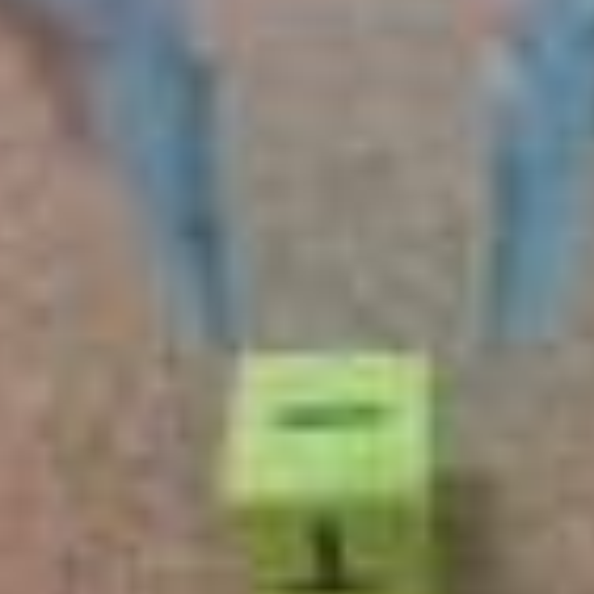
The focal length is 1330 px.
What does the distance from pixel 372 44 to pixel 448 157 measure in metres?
0.058

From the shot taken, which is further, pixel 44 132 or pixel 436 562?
pixel 44 132

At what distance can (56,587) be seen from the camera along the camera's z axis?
10.07 inches

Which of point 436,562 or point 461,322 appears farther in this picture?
point 461,322

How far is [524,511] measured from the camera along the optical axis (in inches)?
10.08

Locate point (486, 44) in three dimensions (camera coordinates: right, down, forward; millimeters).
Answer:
(54, -72, 373)

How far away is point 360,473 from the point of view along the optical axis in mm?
223

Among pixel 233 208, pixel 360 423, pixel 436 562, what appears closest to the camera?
pixel 360 423

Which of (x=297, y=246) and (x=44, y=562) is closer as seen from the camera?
(x=44, y=562)

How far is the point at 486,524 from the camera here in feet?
0.836

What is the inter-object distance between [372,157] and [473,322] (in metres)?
0.065

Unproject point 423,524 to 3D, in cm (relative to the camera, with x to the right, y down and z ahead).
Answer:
(2.1, 3.9, 22.5)

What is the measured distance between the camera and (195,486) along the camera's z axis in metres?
0.269

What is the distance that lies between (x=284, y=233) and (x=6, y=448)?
0.275 feet

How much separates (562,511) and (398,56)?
162 mm

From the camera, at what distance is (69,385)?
293 millimetres

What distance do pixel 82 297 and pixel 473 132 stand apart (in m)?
0.109

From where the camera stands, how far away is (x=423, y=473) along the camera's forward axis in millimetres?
223

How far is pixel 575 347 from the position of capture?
0.285 metres

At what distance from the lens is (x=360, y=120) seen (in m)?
0.352

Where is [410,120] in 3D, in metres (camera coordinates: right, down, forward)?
(0.030, -0.047, 0.350)

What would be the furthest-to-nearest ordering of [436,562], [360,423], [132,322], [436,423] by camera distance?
[132,322]
[436,423]
[436,562]
[360,423]

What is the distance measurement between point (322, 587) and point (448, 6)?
0.209 metres
